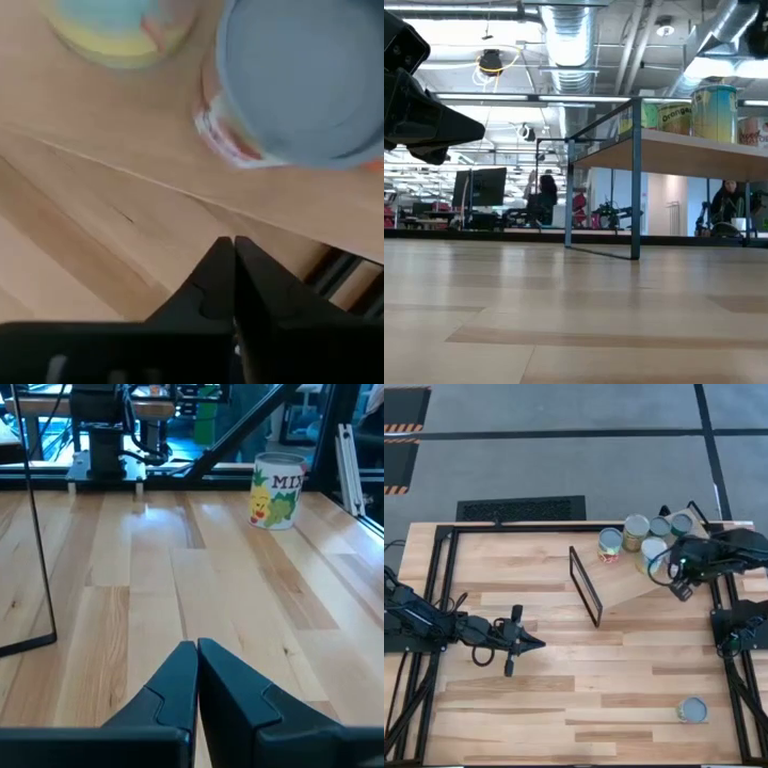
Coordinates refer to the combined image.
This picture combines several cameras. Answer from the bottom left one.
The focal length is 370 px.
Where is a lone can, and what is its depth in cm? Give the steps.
Location: (275, 491)
Edges: (272, 530), (282, 452)
Apparent size = sqrt((282 - 272)^2 + (530 - 452)^2) = 79 px
Physical size ≈ 9.8 cm
Depth = focal length * physical size / apparent size = 370 * 9.8 / 79 = 45.9 cm
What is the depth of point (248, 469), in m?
0.64
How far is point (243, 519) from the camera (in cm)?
50.5
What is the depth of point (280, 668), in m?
0.27
